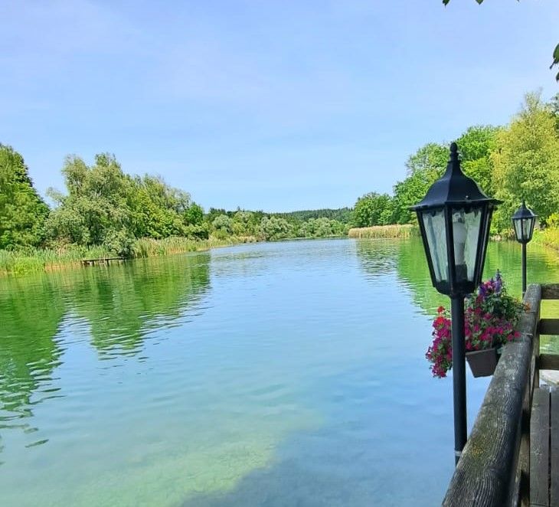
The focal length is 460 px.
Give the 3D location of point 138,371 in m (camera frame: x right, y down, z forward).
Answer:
(-2.27, 1.90, 7.36)

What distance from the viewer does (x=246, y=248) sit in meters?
55.9

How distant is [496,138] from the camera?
3112 cm

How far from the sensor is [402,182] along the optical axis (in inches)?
2409

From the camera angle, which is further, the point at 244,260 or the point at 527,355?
the point at 244,260

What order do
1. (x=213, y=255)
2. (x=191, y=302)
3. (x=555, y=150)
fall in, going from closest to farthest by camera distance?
(x=191, y=302), (x=555, y=150), (x=213, y=255)

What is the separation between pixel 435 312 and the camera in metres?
10.2

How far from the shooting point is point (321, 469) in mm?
4137

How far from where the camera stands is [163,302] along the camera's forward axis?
14078 mm

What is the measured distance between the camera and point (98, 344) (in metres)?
9.35

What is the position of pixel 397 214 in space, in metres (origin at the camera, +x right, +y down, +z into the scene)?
(16.86, -5.55, 65.31)

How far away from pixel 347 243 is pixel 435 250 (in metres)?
47.8

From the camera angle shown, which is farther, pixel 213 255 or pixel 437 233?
pixel 213 255

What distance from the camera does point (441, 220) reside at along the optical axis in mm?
1591

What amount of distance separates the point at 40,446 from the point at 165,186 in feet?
203

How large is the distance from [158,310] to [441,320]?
35.8ft

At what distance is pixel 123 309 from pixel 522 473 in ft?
41.8

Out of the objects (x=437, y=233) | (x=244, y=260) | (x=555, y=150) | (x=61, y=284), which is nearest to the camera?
(x=437, y=233)

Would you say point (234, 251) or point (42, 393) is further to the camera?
point (234, 251)

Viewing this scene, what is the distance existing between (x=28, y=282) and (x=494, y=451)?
25.0m

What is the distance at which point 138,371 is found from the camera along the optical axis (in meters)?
7.32

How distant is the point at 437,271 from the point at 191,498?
3.23m

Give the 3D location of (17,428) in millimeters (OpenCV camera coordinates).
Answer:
(-3182, 2123, 5523)
